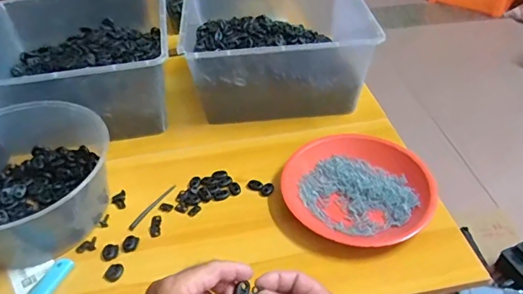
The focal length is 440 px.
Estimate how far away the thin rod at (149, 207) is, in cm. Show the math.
Opposite edges: (129, 230), (174, 184)
True size ≈ 8.6 cm
Apparent size = √((174 - 129)² + (230 - 184)²) = 64 px
Depth = focal length × true size / apparent size = 440 × 8.6 / 64 = 59.1 cm
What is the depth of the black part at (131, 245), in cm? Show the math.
Opposite edges: (122, 244), (138, 244)
True size ≈ 2.0 cm
Apparent size = 138 - 122 = 16 px
Depth = focal length × true size / apparent size = 440 × 2.0 / 16 = 55.0 cm
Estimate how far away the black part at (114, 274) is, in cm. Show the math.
Opposite edges: (121, 264), (107, 281)
True size ≈ 2.6 cm
Apparent size = √((121 - 107)² + (281 - 264)²) = 22 px
Depth = focal length × true size / apparent size = 440 × 2.6 / 22 = 52.0 cm
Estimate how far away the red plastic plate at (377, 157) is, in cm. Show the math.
Opposite edges: (280, 188), (437, 188)
True size ≈ 20.7 cm
Apparent size = 437 - 280 = 157 px
Depth = focal length × true size / apparent size = 440 × 20.7 / 157 = 58.0 cm
